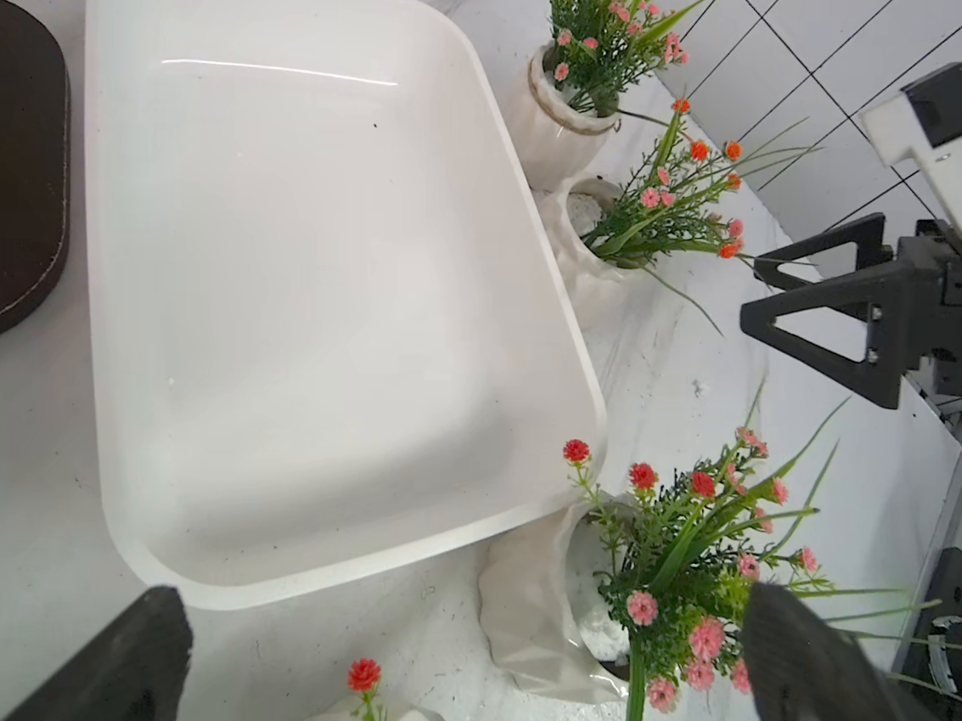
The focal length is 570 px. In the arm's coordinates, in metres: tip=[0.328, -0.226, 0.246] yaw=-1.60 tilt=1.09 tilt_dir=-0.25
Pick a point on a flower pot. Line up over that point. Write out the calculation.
Flower pot: at (558, 138)
Going straight down, the gripper lands at: (259, 656)
Gap right in the image: about 0.163 m
Gap up in the image: about 0.326 m
Image right, in the arm's axes = (cos(yaw), sin(yaw)) = (cos(-1.60), sin(-1.60)) = (-0.029, -1.000)
Image up, in the arm's axes = (-sin(yaw), cos(yaw)) = (1.000, -0.029)
Move = gap right * image right + gap up * image up = 0.163 * (-0.029, -1.000) + 0.326 * (1.000, -0.029) = (0.321, -0.172) m
Goal = tip + move = (0.328, -0.226) + (0.321, -0.172) = (0.649, -0.398) m
Distance to move = sqrt(0.321^2 + (-0.172)^2) = 0.364 m
Lined up already (within 0.02 m)? 0.364 >= 0.02, so no
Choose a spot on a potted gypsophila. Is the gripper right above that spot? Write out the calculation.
Potted gypsophila: at (615, 39)
Going straight down, the gripper lands at: (259, 656)
Gap right in the image: about 0.175 m
Gap up in the image: about 0.367 m
Image right, in the arm's axes = (cos(yaw), sin(yaw)) = (cos(-1.60), sin(-1.60)) = (-0.029, -1.000)
Image up, in the arm's axes = (-sin(yaw), cos(yaw)) = (1.000, -0.029)
Move = gap right * image right + gap up * image up = 0.175 * (-0.029, -1.000) + 0.367 * (1.000, -0.029) = (0.362, -0.186) m
Goal = tip + move = (0.328, -0.226) + (0.362, -0.186) = (0.690, -0.412) m
Distance to move = sqrt(0.362^2 + (-0.186)^2) = 0.407 m
Lined up (within 0.02 m)? 0.407 >= 0.02, so no
